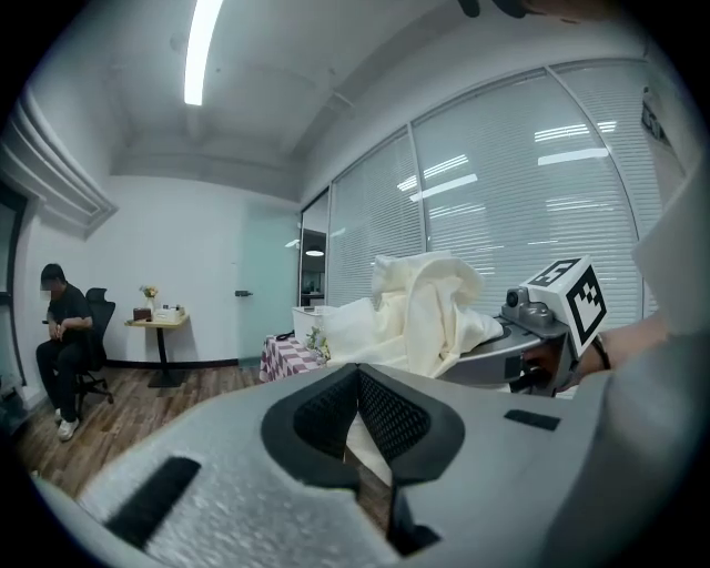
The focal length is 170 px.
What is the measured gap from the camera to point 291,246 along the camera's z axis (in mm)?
2438

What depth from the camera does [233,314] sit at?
6.300 feet

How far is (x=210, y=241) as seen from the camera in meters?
1.731

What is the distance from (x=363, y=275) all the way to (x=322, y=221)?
1917 mm

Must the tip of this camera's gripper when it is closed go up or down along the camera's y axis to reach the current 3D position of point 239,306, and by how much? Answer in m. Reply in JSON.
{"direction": "down", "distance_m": 0.271}

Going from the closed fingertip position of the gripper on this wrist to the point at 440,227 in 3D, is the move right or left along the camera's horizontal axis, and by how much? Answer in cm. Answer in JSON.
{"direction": "right", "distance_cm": 48.4}

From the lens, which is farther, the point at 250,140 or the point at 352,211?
the point at 250,140

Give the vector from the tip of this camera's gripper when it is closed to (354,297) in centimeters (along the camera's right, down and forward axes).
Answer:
(-1.5, 8.0, 133.6)

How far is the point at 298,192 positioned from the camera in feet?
8.383

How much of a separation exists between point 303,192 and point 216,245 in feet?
5.074

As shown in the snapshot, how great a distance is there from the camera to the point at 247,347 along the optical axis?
6.604 feet

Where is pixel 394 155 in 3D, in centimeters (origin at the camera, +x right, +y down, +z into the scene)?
(31.5, -102.2, 114.1)

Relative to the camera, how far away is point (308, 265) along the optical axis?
2661 millimetres

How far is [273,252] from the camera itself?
2269 millimetres

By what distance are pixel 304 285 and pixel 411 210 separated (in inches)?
80.50

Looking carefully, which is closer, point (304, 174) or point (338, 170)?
point (338, 170)

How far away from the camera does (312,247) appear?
2696 mm

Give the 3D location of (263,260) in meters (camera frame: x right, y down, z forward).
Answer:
(-1.292, -0.316, 2.177)

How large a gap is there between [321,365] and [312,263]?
2.195 metres

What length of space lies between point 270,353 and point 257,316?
4.637ft

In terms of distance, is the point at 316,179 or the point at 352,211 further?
the point at 316,179

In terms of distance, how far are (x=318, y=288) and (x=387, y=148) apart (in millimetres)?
2202

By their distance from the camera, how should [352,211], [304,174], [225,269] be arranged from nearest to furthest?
[352,211] → [225,269] → [304,174]

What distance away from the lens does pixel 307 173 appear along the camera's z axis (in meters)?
2.417

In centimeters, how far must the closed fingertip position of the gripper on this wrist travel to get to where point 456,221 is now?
96.7

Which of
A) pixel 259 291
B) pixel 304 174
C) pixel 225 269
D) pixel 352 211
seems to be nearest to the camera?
pixel 352 211

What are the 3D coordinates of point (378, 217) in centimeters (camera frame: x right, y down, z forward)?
(18.6, -51.0, 126.2)
